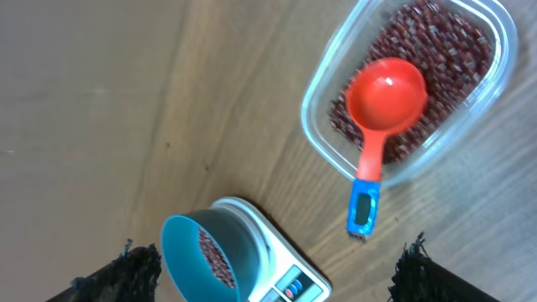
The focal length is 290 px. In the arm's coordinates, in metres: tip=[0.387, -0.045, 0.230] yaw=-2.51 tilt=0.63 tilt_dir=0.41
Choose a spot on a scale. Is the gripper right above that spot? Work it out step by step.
Scale: at (292, 290)
Spot straight below the gripper: (415, 143)
Error right in the picture ≈ -0.140 m
Error up in the picture ≈ -0.247 m
Picture right, in the arm's axes = (cos(yaw), sin(yaw)) = (cos(-2.51), sin(-2.51)) = (-0.807, -0.590)
Picture up, in the arm's axes = (-sin(yaw), cos(yaw)) = (0.590, -0.807)
Move = error right · picture right + error up · picture up = -0.140 · (-0.807, -0.590) + (-0.247) · (0.590, -0.807) = (-0.033, 0.282) m
New position = tip + move = (0.387, -0.045) + (-0.033, 0.282) = (0.354, 0.237) m
Distance to move = √((-0.033)² + 0.282²) = 0.284 m
Lined up (within 0.02 m)? 0.284 ≥ 0.02, so no
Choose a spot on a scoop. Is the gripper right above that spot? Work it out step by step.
Scoop: at (386, 93)
Spot straight below the gripper: (415, 143)
Error right in the picture ≈ -0.031 m
Error up in the picture ≈ 0.041 m
Picture right, in the arm's axes = (cos(yaw), sin(yaw)) = (cos(-2.51), sin(-2.51)) = (-0.807, -0.590)
Picture up, in the arm's axes = (-sin(yaw), cos(yaw)) = (0.590, -0.807)
Move = error right · picture right + error up · picture up = -0.031 · (-0.807, -0.590) + 0.041 · (0.590, -0.807) = (0.049, -0.015) m
New position = tip + move = (0.387, -0.045) + (0.049, -0.015) = (0.436, -0.060) m
Distance to move = √(0.049² + (-0.015)²) = 0.051 m
Lined up (within 0.02 m)? 0.051 ≥ 0.02, so no
